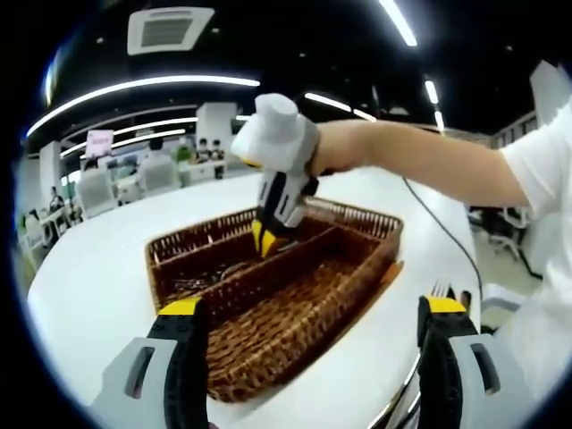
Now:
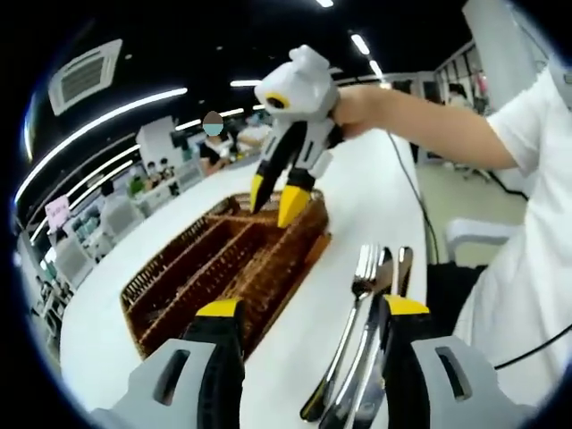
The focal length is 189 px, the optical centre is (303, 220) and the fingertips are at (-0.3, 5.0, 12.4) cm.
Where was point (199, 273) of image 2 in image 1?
[253, 267]
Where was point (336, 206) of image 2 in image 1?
[405, 239]
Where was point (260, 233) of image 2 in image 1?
[336, 240]
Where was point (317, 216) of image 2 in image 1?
[396, 241]
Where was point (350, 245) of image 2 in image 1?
[421, 275]
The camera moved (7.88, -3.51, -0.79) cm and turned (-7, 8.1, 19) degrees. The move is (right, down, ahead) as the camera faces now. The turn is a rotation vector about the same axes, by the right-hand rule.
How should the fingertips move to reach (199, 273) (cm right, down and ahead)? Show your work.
Same point in image 1: (253, 267)
Lens distortion: too large to triangulate
Estimated depth: about 20.2 cm
Right of the camera: about -12.9 cm
Down from the camera: about 6.6 cm
Offset = (right, down, depth) - fingertips = (-12.9, 6.6, 20.2) - (-0.3, 5.0, 12.4) = (-12.6, 1.6, 7.8) cm
Between the fingers? no
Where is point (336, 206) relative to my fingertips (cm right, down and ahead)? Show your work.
Same point in image 1: (405, 239)
Lens distortion: too large to triangulate
Estimated depth: about 35.1 cm
Right of the camera = (x - centre x) * depth / focal length = (336 - 303) * 35.1 / 189 = 6.1 cm
Down from the camera = (y - centre y) * depth / focal length = (206 - 220) * 35.1 / 189 = -2.6 cm
Offset = (right, down, depth) - fingertips = (6.1, -2.6, 35.1) - (-0.3, 5.0, 12.4) = (6.4, -7.6, 22.7) cm
Between the fingers? no
